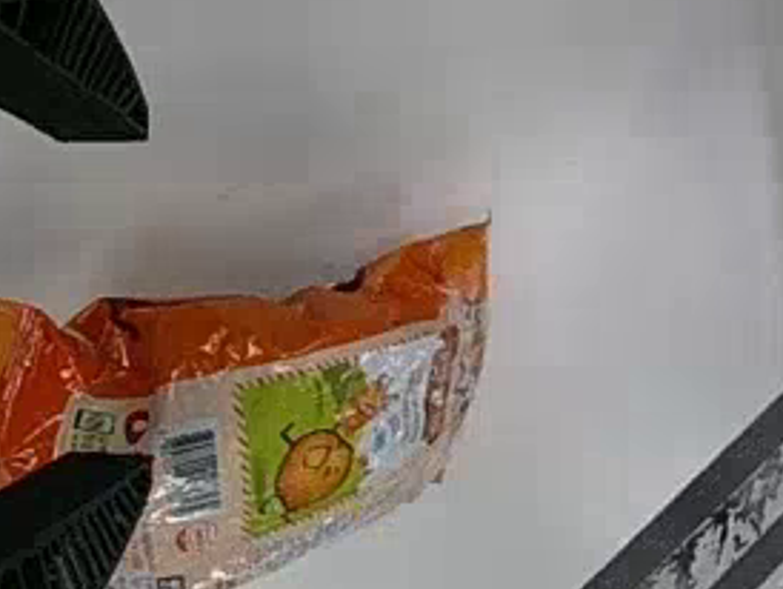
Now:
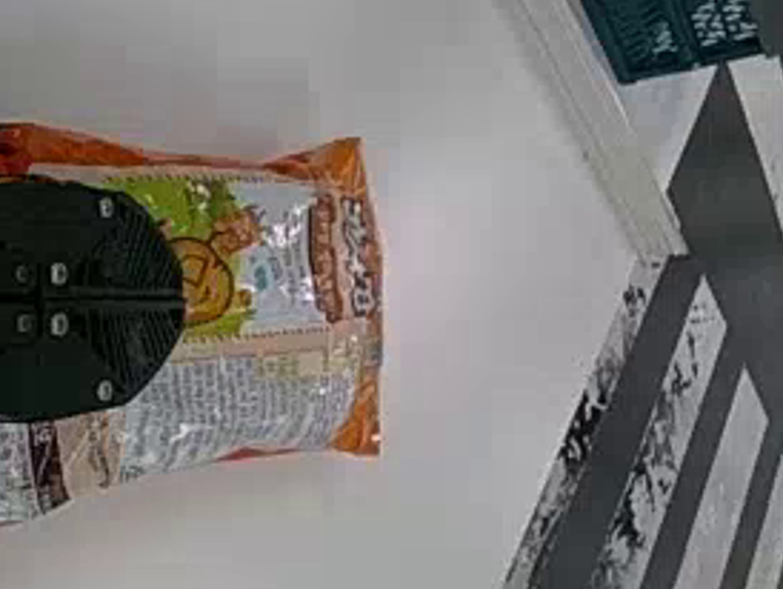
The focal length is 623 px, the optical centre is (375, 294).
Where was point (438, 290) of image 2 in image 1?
[567, 351]
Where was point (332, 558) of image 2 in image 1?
[369, 572]
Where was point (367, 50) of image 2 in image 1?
[582, 84]
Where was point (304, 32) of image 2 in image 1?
[518, 55]
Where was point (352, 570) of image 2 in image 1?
[385, 586]
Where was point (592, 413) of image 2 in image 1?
hidden
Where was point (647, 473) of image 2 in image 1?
[727, 523]
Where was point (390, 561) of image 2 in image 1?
[423, 588]
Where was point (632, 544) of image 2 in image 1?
[680, 585]
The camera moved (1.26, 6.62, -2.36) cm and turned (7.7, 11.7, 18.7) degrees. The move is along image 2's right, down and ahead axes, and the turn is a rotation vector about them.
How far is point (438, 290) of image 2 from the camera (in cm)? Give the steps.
In image 1: (567, 351)
Lens distortion: small
Corrected for the turn = (567, 351) rotated by (-7.7, -11.7, -18.7) degrees = (459, 388)
Disparity in y = 388 - 290 = 98 px
Pixels from centre = 388 - 294 = 94 px
Depth = (focal length · move down - pixels from centre · move ahead) / disparity = (623 · 6.62 - 94 · (-2.36)) / 98 = (4124.26 - (-221.84)) / 98 = 4346.1 / 98 = 44.3 cm
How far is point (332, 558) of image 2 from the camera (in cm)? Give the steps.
In image 1: (369, 572)
Lens distortion: small
Corrected for the turn = (369, 572) rotated by (-7.7, -11.7, -18.7) degrees = (349, 688)
Disparity in y = 688 - 558 = 130 px
Pixels from centre = 688 - 294 = 394 px
Depth = (focal length · move down - pixels from centre · move ahead) / disparity = (623 · 6.62 - 394 · (-2.36)) / 130 = (4124.26 - (-929.84)) / 130 = 5054.1 / 130 = 38.9 cm
